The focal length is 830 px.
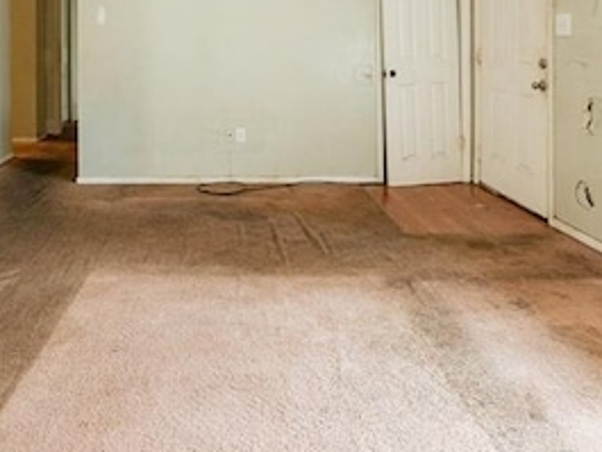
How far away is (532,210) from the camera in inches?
212

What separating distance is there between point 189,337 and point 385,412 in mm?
929

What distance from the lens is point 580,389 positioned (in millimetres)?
2626

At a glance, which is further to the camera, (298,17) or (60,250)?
(298,17)

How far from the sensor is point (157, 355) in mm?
2943

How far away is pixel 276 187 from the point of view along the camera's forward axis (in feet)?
21.2

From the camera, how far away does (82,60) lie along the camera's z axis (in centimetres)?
652

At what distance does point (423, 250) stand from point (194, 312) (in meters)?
1.50

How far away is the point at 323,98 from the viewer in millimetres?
6608

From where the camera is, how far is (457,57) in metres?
6.46

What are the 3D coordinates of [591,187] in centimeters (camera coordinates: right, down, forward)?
(157, -21, 450)

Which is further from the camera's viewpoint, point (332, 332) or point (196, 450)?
point (332, 332)

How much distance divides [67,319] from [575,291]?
216 cm

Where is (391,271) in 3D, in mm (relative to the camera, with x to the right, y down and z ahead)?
(438, 213, 4035)

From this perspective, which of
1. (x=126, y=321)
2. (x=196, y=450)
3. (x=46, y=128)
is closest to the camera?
(x=196, y=450)

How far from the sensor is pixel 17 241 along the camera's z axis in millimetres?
4641

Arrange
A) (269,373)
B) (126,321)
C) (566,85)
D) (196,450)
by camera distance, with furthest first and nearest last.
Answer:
(566,85) > (126,321) > (269,373) > (196,450)

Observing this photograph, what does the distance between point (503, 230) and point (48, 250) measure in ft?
8.46

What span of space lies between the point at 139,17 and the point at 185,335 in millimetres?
4025

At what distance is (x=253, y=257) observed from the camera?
4312 millimetres

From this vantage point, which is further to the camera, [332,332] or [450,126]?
[450,126]

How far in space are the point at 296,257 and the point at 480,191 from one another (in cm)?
239

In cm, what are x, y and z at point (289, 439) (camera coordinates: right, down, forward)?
(-3, 58, 232)
